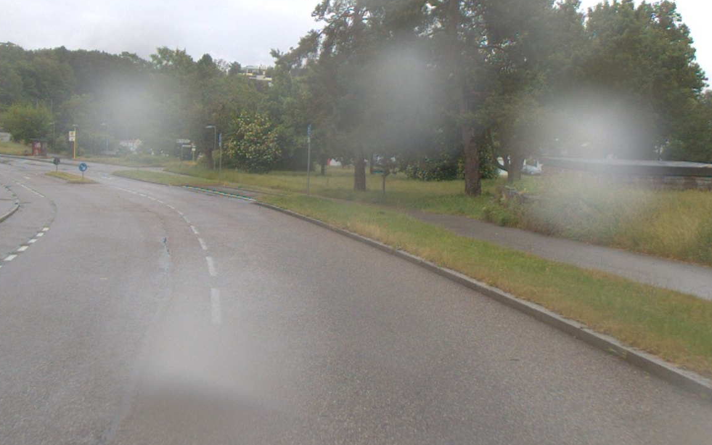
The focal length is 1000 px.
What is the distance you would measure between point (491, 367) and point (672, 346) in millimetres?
1515

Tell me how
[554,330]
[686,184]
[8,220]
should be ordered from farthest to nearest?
[8,220] > [686,184] > [554,330]

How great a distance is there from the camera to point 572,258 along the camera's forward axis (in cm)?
1628

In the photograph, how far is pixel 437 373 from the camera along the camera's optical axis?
777 cm

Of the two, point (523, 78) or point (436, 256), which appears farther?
point (523, 78)

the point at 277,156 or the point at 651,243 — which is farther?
the point at 277,156

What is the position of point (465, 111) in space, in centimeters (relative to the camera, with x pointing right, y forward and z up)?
(429, 3902, 413)

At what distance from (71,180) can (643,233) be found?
5883cm

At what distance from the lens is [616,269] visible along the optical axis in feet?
47.9

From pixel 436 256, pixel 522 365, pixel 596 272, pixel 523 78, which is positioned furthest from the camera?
pixel 523 78

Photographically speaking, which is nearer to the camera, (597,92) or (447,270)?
(447,270)

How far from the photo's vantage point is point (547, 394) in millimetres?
7060

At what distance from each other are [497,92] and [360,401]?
33.9 metres

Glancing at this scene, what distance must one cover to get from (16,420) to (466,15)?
3798 cm

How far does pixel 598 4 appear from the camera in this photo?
161 feet

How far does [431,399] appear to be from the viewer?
6857 mm

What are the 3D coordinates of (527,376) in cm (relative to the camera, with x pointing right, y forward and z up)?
(130, 765, -111)

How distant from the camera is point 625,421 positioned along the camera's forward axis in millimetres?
6328

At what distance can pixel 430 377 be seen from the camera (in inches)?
300

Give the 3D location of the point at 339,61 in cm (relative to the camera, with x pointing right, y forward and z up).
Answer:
(-77, 4883, 758)

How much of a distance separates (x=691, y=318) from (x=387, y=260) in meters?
7.57

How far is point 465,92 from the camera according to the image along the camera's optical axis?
39.0 metres

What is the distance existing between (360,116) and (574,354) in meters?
36.5
